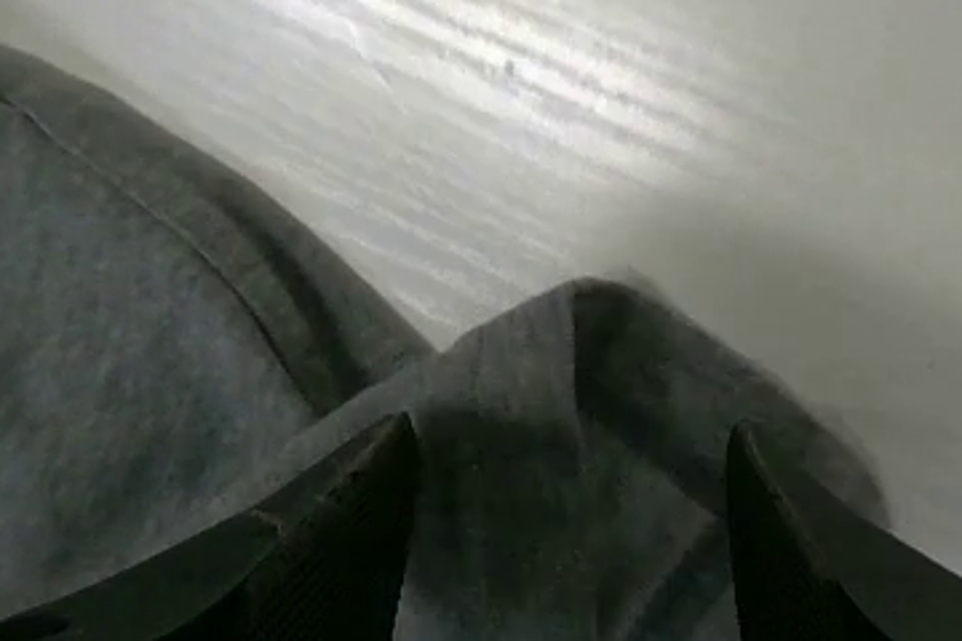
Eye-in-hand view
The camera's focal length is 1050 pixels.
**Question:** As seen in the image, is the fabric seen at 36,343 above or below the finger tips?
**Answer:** In the image, the fabric seen at 36,343 is above the finger tips.

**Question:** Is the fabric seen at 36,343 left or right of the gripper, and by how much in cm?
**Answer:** 9.2 cm left or so.

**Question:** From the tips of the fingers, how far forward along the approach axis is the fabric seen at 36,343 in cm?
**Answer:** Estimated 2.7 cm.

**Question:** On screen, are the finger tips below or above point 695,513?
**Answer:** The finger tips appear above point 695,513 in the photo.

